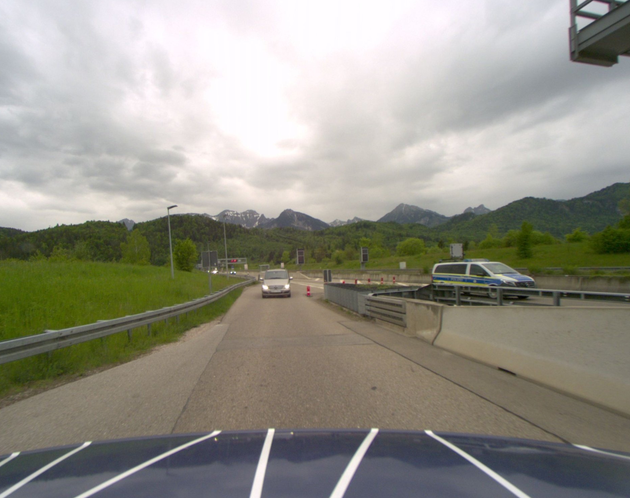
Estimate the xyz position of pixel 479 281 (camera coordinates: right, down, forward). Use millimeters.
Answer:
(8045, 1726, 16695)

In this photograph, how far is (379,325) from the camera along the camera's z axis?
9.34 meters

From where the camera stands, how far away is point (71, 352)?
179 inches

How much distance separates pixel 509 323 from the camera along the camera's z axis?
4984 millimetres

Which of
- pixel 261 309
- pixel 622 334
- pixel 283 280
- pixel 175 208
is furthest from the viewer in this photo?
pixel 175 208

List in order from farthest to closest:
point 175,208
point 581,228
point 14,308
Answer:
point 581,228 > point 175,208 > point 14,308

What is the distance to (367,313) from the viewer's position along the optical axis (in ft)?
34.3

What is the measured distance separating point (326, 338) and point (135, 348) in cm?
470

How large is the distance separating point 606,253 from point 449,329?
46745mm

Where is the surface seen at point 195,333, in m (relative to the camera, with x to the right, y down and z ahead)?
(-3.68, 2.56, 8.71)

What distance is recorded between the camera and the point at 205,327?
9.94m

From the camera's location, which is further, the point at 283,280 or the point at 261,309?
the point at 283,280

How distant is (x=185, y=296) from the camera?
14717 millimetres

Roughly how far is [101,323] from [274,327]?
492 cm

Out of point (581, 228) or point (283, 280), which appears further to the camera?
point (581, 228)

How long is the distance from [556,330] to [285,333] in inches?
231

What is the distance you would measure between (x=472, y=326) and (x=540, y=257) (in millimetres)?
49350

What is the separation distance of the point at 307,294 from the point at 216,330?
11264mm

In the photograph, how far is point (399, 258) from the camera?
74344 mm

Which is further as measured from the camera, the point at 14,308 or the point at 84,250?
the point at 84,250

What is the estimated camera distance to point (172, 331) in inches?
337

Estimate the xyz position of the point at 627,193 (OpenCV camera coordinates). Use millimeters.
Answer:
(37623, -6502, 44453)

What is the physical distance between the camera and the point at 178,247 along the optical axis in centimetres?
4851
